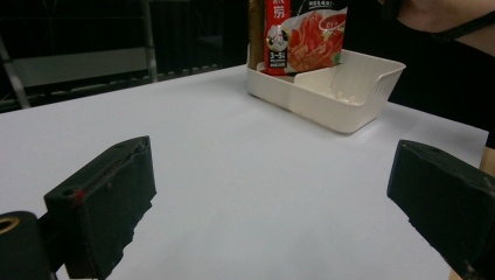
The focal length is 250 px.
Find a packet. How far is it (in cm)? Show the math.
Position in the image: (305, 22)
Opposite edges: (265, 37), (342, 37)
Apparent span = 342 - 265 = 77 px
Real span ~ 13.3 cm
Distance from the camera = focal length * real span / apparent span = 250 * 13.3 / 77 = 43.2 cm
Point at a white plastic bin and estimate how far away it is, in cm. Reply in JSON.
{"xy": [353, 86], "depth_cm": 45.7}
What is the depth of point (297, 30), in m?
0.405
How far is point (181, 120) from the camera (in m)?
0.373
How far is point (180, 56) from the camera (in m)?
2.417
